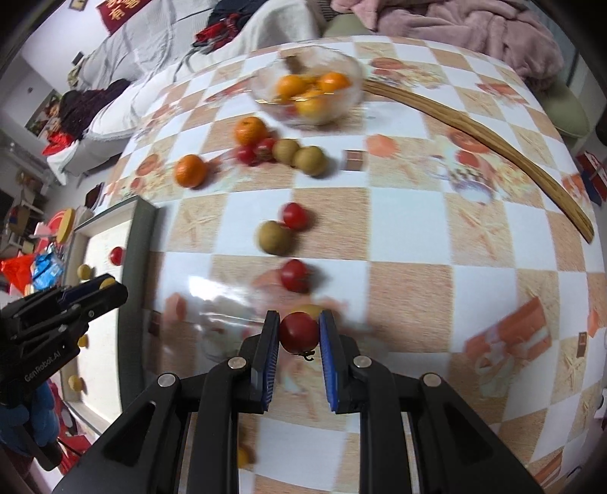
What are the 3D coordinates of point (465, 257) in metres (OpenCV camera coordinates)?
(0.128, -0.001, 0.145)

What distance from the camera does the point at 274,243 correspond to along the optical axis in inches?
6.68

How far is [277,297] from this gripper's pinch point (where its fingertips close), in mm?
49

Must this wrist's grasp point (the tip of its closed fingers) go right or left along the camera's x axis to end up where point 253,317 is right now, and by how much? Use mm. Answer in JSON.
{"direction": "left", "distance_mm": 36}

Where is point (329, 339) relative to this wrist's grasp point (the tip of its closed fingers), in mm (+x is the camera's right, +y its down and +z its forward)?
(12, -3, -36)

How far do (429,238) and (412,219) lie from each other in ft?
0.07

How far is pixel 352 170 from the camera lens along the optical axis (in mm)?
191

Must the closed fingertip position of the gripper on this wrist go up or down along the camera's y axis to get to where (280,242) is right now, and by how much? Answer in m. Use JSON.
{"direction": "up", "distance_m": 0.049}

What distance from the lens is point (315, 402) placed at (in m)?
0.14

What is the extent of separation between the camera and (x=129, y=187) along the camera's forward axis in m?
0.28

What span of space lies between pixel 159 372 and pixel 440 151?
34.6 centimetres

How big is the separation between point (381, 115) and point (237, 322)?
0.25 metres

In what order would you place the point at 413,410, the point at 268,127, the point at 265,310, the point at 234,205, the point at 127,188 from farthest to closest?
the point at 127,188 → the point at 268,127 → the point at 234,205 → the point at 265,310 → the point at 413,410

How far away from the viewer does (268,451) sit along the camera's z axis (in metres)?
0.14

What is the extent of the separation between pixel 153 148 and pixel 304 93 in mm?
258

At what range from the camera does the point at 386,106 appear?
0.21m

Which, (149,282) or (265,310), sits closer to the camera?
(265,310)

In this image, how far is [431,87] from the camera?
202 mm

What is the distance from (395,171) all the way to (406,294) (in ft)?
0.34

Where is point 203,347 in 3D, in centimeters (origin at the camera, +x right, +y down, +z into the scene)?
(-8.0, 7.5, 17.7)

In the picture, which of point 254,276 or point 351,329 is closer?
point 351,329

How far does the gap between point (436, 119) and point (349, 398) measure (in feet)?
0.87

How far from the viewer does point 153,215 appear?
0.24m

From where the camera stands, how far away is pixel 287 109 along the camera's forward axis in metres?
0.18

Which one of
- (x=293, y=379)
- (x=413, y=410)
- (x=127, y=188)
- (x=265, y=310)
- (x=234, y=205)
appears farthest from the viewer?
(x=127, y=188)

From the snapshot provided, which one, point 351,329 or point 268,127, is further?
point 268,127

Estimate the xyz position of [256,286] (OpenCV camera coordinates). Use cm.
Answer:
(-3.3, 2.1, 18.1)
